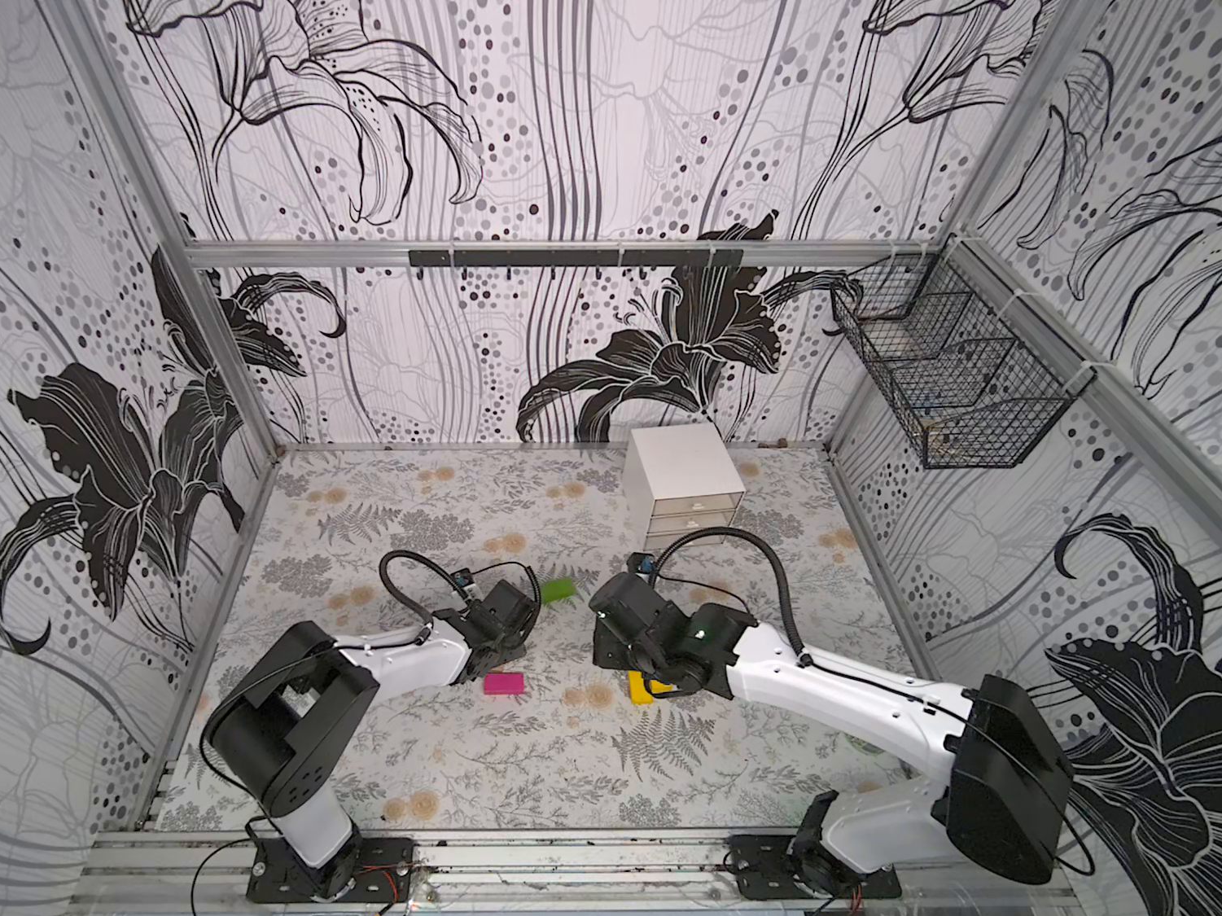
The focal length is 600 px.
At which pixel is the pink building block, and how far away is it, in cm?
(501, 683), 90.9 cm
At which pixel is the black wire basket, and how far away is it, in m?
(965, 361), 0.906 m
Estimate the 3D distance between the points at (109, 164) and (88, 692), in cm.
69.8
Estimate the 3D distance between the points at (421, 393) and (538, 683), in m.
0.602
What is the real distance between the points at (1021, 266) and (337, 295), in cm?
101.8
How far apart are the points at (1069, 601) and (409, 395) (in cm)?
105.9
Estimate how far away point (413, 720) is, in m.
0.880
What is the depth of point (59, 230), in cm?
70.4
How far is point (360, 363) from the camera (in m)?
1.125
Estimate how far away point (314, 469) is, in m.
1.204
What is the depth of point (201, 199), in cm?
88.3
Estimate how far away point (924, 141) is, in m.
0.837
